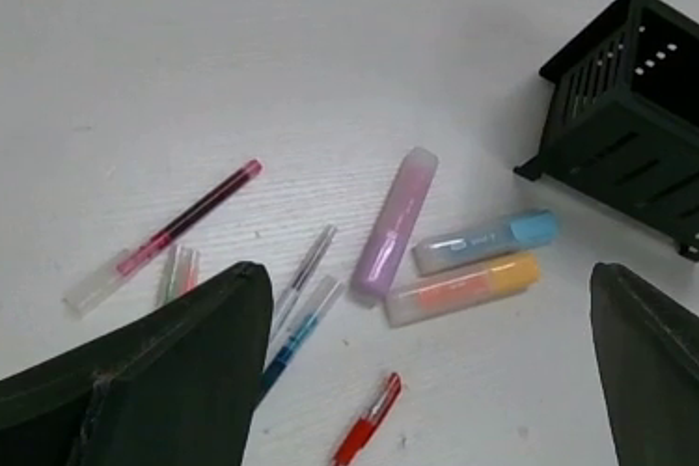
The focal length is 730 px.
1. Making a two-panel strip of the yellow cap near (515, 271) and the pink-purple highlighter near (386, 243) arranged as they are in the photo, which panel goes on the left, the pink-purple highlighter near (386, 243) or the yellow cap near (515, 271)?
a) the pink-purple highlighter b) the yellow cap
a
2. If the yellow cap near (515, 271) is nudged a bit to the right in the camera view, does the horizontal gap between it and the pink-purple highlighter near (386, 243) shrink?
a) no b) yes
a
